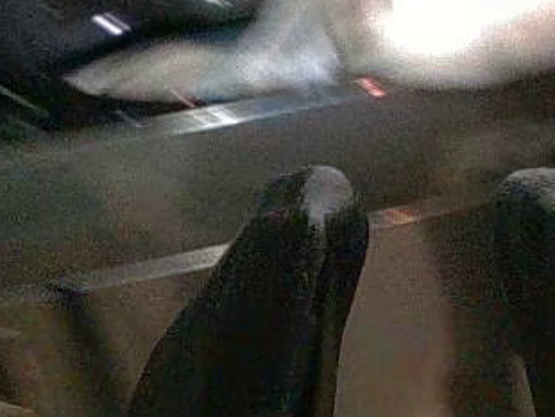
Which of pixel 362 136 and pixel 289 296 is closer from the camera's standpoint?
pixel 289 296

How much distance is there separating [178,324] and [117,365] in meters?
0.256

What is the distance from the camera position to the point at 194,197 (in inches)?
11.74

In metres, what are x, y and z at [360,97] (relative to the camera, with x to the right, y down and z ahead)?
(0.034, -0.044, 0.290)

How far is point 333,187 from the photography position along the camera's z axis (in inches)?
3.63

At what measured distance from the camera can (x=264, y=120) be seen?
291 mm

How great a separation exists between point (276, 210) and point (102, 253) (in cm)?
22.5

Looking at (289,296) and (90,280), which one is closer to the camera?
(289,296)

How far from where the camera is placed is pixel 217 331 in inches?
2.76

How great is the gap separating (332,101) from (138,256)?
99 millimetres

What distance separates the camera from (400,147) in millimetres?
301

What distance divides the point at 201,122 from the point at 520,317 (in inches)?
8.34

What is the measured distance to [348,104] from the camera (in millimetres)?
291

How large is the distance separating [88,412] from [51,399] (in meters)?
0.016

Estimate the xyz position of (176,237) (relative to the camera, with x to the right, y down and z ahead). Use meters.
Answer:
(-0.040, 0.011, 0.303)

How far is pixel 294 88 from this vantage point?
292 mm

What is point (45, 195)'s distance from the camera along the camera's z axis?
286mm

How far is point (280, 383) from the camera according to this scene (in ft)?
0.209

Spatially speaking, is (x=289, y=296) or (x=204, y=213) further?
(x=204, y=213)

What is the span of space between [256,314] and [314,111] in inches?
8.93

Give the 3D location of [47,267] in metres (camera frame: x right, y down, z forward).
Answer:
(-0.087, 0.022, 0.296)
